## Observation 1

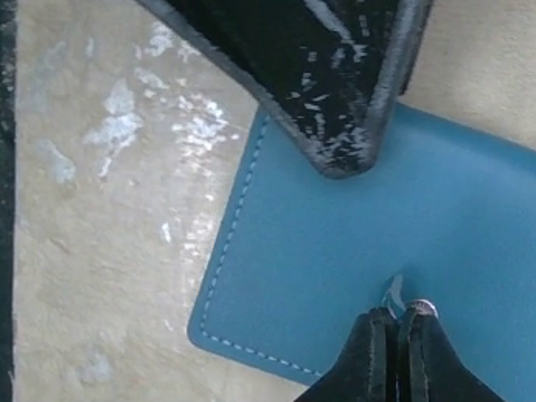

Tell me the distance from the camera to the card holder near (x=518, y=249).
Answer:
154 millimetres
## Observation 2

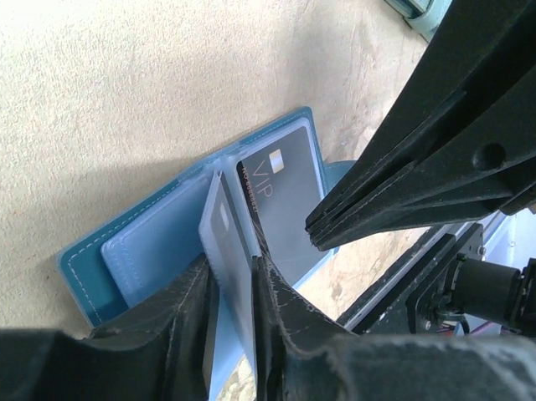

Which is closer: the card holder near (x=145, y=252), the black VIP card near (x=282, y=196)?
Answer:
the card holder
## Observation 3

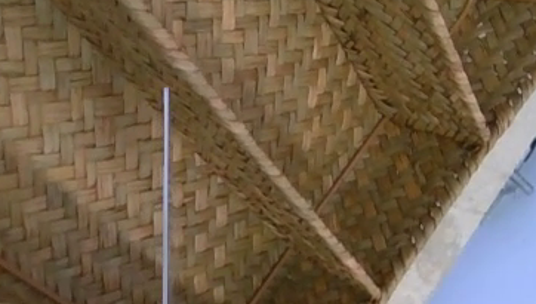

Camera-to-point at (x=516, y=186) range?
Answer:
508 millimetres
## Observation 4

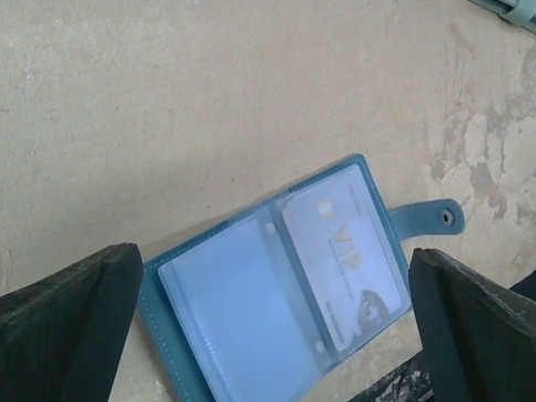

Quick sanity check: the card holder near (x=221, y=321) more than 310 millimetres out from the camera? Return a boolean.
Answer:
false
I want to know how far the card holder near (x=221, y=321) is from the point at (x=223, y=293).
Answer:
13 millimetres
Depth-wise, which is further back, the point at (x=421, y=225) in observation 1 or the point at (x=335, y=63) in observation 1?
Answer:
the point at (x=421, y=225) in observation 1
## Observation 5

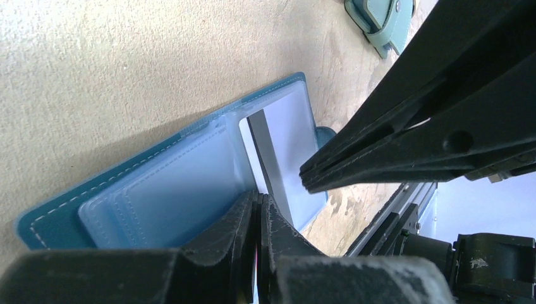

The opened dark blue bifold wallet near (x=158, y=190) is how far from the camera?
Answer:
110 millimetres
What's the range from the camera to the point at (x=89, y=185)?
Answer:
95 millimetres
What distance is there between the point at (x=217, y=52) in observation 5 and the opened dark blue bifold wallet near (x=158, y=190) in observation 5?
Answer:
70 millimetres
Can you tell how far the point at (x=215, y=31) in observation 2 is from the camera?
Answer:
166 millimetres
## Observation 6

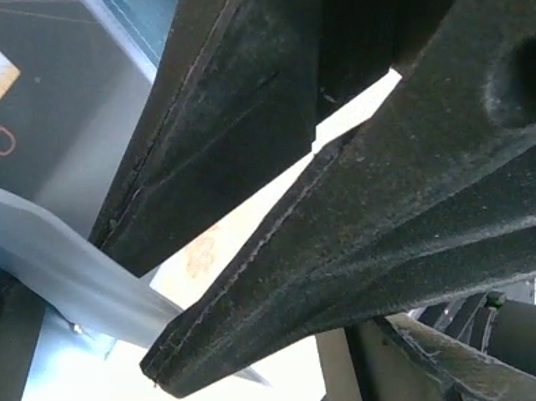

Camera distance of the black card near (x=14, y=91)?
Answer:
134 millimetres
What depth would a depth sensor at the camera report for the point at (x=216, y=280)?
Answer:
93 millimetres
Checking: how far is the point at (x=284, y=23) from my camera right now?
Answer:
96 millimetres
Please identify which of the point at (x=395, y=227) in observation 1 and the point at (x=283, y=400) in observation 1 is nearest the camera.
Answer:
the point at (x=395, y=227) in observation 1
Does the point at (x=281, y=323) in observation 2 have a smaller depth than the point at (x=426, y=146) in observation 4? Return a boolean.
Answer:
true
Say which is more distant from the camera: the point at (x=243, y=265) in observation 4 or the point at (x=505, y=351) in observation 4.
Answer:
the point at (x=243, y=265) in observation 4
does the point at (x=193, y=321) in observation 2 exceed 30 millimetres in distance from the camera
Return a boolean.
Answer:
true
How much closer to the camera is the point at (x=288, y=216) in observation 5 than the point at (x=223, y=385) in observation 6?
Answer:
52 millimetres
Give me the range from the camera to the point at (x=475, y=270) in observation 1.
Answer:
158 millimetres
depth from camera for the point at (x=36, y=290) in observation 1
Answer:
204 millimetres
